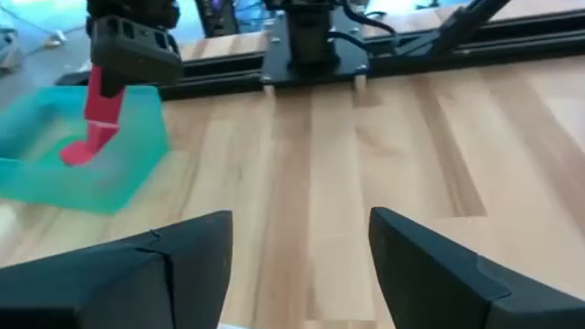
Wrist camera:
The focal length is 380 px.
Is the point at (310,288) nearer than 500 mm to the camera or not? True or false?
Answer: True
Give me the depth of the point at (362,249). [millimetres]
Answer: Depth: 279 mm.
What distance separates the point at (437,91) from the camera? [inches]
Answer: I'd estimate 16.4 in.
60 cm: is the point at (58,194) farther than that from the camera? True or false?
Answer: False
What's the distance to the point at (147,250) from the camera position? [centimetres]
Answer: About 6.3 cm.
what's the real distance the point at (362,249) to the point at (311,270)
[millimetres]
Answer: That's roughly 40 mm.
